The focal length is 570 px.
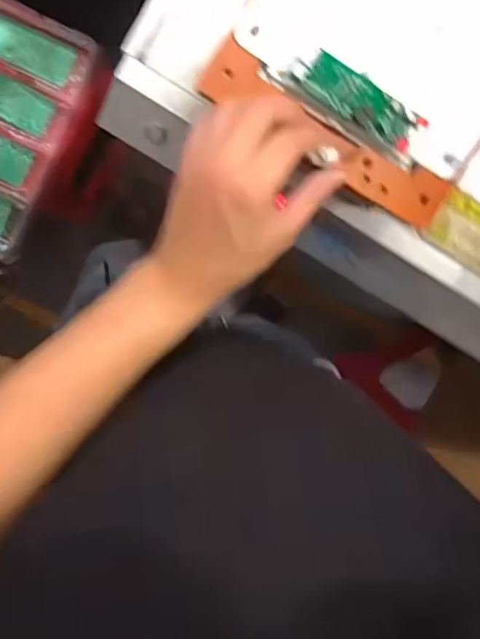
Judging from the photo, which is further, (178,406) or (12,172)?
(12,172)

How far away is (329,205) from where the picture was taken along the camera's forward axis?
484 millimetres

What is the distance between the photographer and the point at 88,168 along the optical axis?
1.159m

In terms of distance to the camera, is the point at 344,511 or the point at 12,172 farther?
the point at 12,172

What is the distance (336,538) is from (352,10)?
1.176ft

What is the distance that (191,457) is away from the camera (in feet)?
1.142

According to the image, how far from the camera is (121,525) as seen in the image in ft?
1.045

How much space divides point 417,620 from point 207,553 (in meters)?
0.113

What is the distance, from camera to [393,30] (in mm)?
416

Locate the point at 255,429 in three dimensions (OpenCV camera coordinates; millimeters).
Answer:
(7, 65, 365)

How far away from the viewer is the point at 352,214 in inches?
19.09

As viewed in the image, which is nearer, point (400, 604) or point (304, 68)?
point (400, 604)

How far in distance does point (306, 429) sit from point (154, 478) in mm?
99

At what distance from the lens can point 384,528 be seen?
0.352 metres

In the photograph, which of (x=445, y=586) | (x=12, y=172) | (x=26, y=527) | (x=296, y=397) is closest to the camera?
(x=26, y=527)

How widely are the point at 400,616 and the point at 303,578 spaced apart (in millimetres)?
51

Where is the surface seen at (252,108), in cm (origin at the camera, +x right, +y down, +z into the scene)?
(0.7, -13.6, 35.3)

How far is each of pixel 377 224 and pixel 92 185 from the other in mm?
840

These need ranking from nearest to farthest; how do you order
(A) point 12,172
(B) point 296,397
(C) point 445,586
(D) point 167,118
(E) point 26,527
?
(E) point 26,527
(C) point 445,586
(B) point 296,397
(D) point 167,118
(A) point 12,172

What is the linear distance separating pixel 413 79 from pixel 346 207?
110mm

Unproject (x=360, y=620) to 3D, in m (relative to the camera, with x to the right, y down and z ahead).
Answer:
(0.061, 0.159, 0.337)

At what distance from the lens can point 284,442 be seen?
366 mm

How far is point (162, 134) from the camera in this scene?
467 mm
